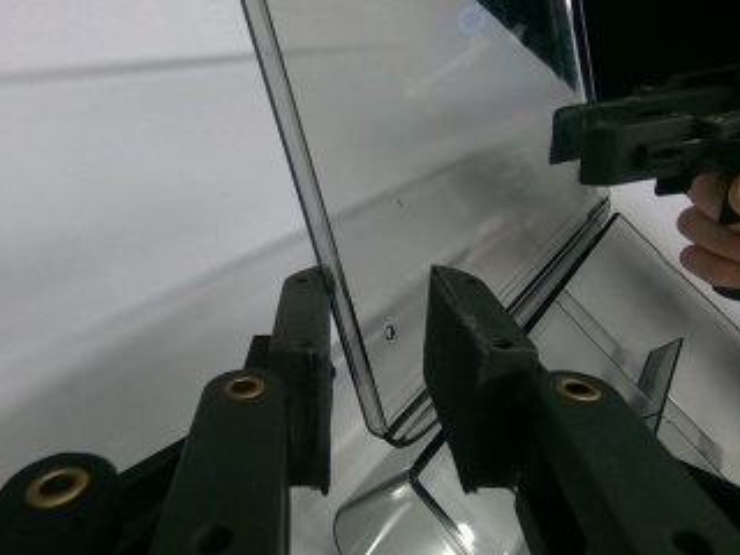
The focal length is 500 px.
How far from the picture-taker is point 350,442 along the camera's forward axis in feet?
0.48

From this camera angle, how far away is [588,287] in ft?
0.88

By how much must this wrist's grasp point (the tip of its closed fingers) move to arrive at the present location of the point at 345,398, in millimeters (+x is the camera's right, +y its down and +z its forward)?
(-9, 30, 40)

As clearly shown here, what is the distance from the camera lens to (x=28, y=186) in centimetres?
13.9

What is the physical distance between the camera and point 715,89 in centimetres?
23.8

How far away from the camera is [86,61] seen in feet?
0.59

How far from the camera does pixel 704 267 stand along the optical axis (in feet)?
0.87

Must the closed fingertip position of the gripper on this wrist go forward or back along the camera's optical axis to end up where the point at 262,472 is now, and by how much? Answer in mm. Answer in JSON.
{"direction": "back", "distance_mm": 60}

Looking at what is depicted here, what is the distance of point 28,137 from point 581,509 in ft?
0.57

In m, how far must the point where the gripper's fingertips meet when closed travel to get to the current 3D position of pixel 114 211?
0.09

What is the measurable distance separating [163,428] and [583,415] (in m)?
0.10

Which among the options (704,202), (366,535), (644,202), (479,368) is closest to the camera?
(479,368)

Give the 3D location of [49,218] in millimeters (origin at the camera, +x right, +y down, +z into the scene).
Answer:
(-92, -17, 137)

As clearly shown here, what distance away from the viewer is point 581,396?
0.233 ft

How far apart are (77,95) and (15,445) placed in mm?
122

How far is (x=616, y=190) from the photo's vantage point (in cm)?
37.2

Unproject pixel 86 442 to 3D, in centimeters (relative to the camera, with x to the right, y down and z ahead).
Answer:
(-6.5, 3.8, 11.1)

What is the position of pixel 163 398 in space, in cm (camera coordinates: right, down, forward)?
(-5.3, 3.1, 12.6)

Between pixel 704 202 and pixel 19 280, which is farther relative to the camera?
pixel 704 202

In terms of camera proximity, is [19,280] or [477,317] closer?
[477,317]

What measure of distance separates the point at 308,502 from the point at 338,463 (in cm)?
1.4

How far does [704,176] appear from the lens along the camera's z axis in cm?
24.4

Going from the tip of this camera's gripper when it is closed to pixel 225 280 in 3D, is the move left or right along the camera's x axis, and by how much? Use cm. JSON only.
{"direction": "left", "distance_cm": 4.8}

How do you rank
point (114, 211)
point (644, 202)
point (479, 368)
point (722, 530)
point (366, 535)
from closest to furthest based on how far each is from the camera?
point (722, 530) < point (479, 368) < point (366, 535) < point (114, 211) < point (644, 202)

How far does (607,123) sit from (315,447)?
0.18 metres

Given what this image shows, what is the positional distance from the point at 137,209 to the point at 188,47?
101 millimetres

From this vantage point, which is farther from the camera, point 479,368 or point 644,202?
point 644,202
